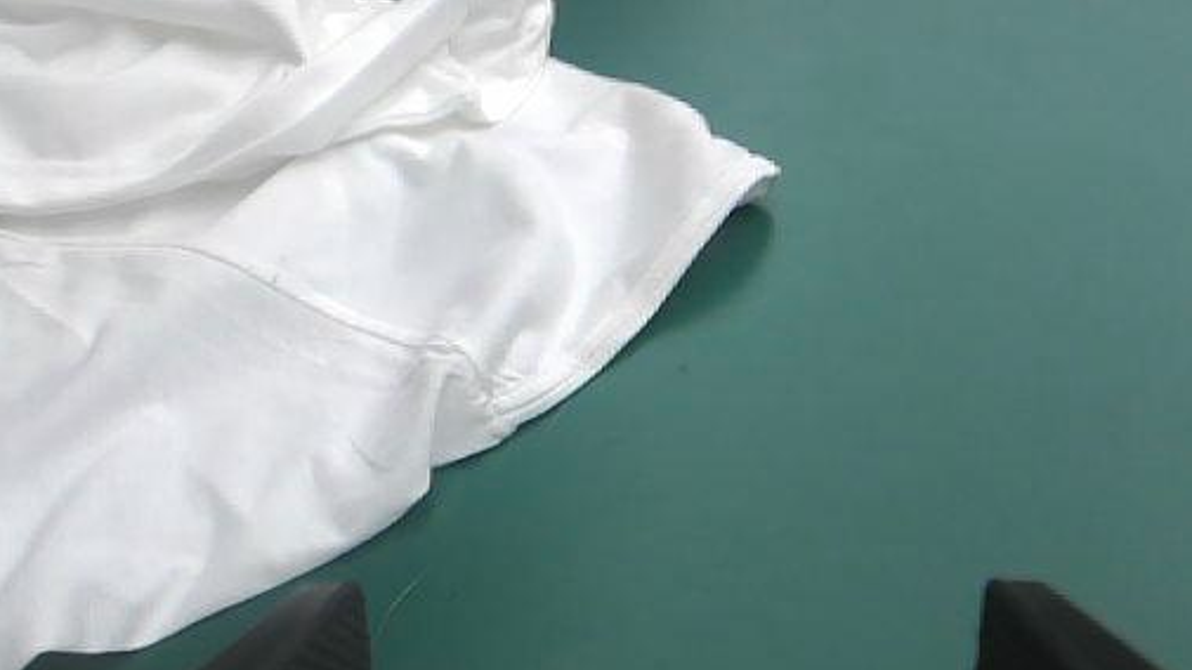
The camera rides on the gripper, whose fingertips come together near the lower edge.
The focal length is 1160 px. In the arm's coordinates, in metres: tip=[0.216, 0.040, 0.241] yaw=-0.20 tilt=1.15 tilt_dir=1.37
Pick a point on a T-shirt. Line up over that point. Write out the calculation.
T-shirt: pixel (208, 272)
Where the gripper would land: below the image
Gap right in the image ~ -0.145 m
Gap up in the image ~ 0.224 m
Image right, in the arm's axes = (cos(yaw), sin(yaw)) = (cos(-0.20), sin(-0.20)) = (0.980, -0.199)
Image up, in the arm's axes = (-sin(yaw), cos(yaw)) = (0.199, 0.980)
Move = gap right * image right + gap up * image up = -0.145 * (0.980, -0.199) + 0.224 * (0.199, 0.980) = (-0.098, 0.248) m
New position = tip + move = (0.216, 0.040) + (-0.098, 0.248) = (0.118, 0.288) m
Distance to move = sqrt((-0.098)**2 + 0.248**2) = 0.267 m
Already lined up (within 0.02 m)? 0.267 >= 0.02, so no
